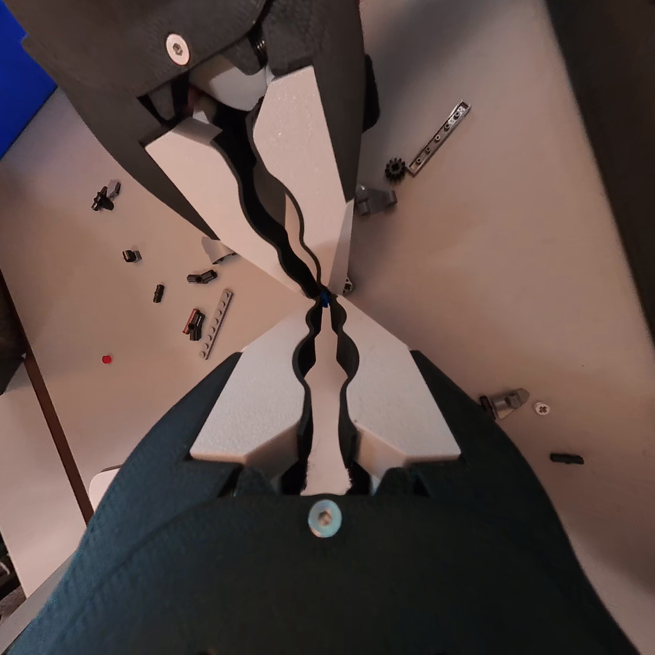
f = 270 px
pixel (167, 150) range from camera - 9.6 centimetres
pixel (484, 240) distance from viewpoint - 17.6 centimetres
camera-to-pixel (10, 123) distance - 24.9 centimetres
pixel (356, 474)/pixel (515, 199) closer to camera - pixel (515, 199)
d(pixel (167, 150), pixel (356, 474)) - 22.8 centimetres
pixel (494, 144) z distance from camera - 16.8 centimetres
